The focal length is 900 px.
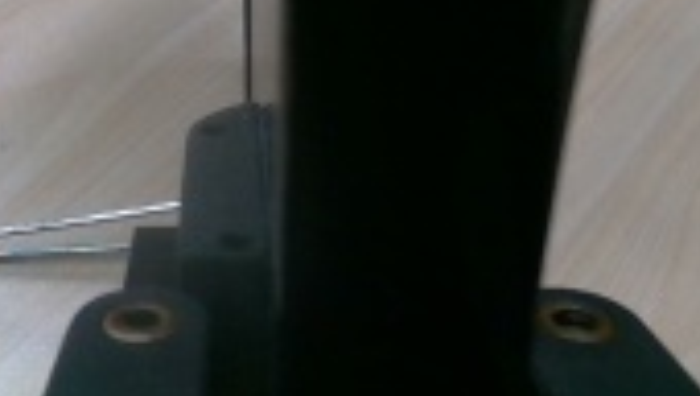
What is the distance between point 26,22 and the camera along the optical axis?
246mm

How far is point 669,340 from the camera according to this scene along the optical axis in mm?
258

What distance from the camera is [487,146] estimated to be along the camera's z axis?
0.183 feet

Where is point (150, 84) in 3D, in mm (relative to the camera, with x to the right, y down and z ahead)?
(-57, -32, 249)

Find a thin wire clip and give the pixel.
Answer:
(59, 233)

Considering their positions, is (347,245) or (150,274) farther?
(150,274)

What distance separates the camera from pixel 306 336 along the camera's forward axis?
62 mm

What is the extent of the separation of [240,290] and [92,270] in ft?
0.467

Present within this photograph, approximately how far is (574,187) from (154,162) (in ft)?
0.403

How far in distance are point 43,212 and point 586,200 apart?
0.508 ft

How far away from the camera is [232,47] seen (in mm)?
263

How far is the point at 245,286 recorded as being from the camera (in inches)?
3.47

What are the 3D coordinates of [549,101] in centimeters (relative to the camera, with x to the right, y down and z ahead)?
(1.2, -0.6, 5.5)

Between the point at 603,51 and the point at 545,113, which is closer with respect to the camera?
the point at 545,113

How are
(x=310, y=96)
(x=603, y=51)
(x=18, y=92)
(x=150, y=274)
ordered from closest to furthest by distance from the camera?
(x=310, y=96) < (x=150, y=274) < (x=18, y=92) < (x=603, y=51)

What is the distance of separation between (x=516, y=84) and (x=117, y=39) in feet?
0.714

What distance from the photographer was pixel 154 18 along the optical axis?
10.22 inches

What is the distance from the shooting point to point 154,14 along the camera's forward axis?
10.25 inches
